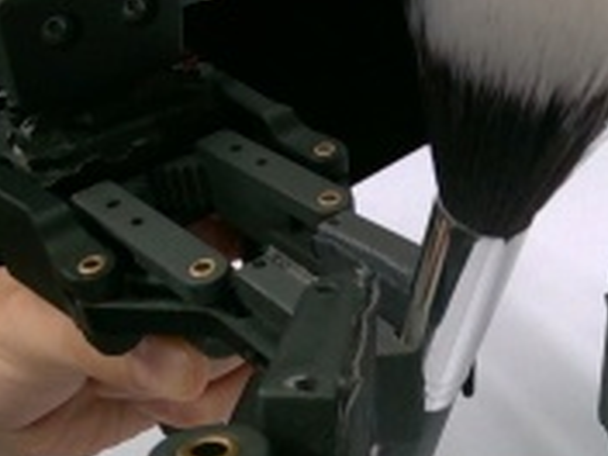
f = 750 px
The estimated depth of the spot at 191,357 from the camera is 16.6 cm.
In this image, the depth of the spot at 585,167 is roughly 42.8 cm.
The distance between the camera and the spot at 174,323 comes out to 14.7 cm.
